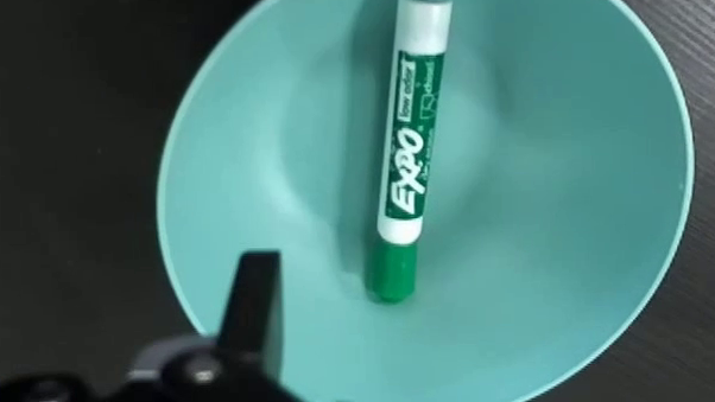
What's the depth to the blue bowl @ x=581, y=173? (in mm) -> The camera is 330 mm from the blue bowl @ x=581, y=173.
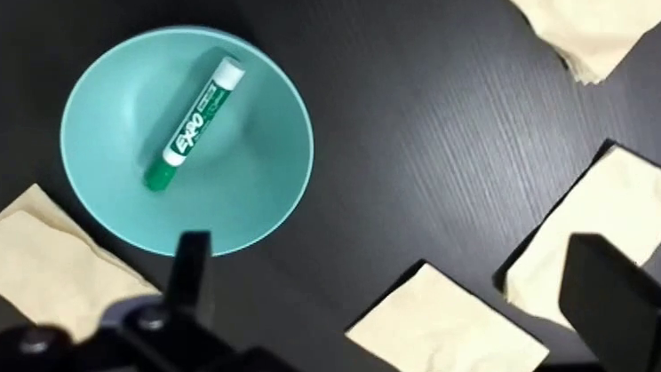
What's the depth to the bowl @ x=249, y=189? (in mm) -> The camera is 502 mm from the bowl @ x=249, y=189.
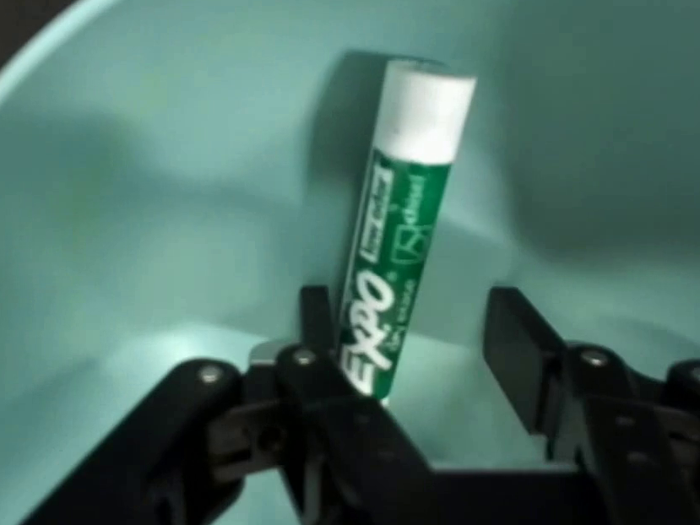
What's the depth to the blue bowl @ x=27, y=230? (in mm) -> The camera is 104 mm from the blue bowl @ x=27, y=230.
